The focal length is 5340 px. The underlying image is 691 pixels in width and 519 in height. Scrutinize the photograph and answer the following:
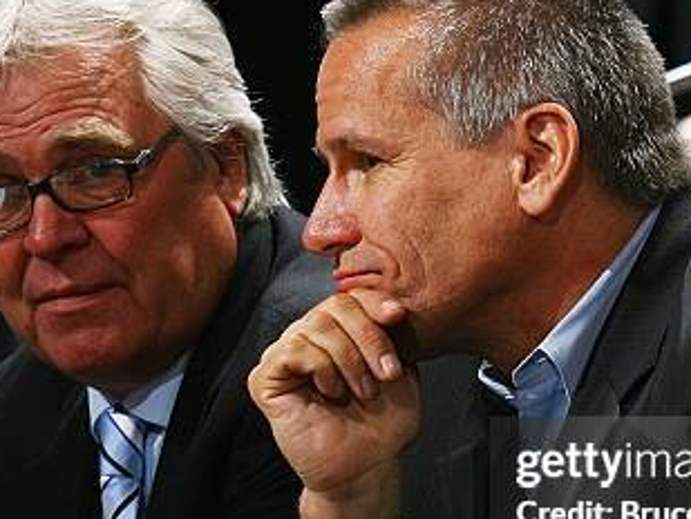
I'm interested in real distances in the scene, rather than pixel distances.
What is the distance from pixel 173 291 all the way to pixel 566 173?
0.95m

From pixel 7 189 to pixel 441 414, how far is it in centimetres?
65

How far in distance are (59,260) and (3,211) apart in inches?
3.9

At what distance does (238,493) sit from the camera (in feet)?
16.0

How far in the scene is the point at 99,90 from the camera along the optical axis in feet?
16.6

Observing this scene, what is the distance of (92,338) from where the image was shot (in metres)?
5.02

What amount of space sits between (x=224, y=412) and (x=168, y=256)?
0.68 feet

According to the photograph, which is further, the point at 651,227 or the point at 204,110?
the point at 204,110

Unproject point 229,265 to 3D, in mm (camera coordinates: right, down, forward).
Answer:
(-112, 5, 5157)

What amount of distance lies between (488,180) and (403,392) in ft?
0.77

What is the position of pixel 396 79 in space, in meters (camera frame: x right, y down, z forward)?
(0.04, -0.14, 4.29)

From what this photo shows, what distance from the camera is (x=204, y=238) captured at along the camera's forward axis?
5118mm

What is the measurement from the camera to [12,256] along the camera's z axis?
508 centimetres

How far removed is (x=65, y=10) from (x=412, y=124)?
0.87m

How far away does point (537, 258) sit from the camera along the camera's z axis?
14.0 feet

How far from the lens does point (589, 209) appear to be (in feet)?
13.9

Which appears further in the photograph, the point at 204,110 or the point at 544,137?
the point at 204,110

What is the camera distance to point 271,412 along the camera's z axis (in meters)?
4.42

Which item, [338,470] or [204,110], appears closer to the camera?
[338,470]

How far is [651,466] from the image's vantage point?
4033 mm

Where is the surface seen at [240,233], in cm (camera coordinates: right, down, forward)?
(-10, -3, 523)
